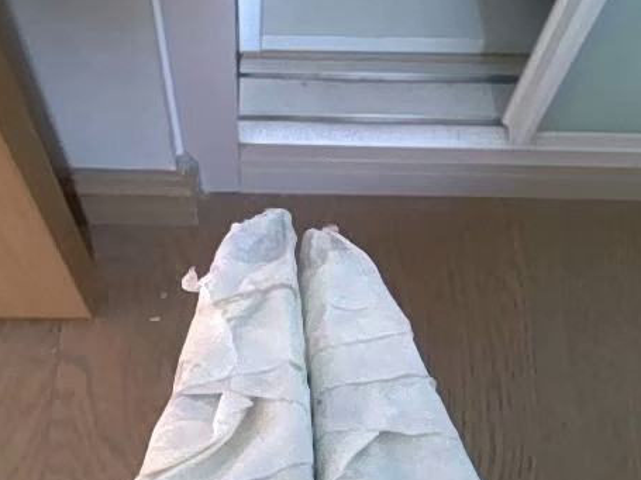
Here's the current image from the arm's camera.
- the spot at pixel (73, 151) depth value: 722 mm
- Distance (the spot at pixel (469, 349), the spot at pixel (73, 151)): 366 mm
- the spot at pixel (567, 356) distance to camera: 795 mm
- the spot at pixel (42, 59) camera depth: 610 mm
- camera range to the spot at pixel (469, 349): 790 mm
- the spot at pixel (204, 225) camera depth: 815 mm
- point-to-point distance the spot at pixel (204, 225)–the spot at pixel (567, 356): 327 mm
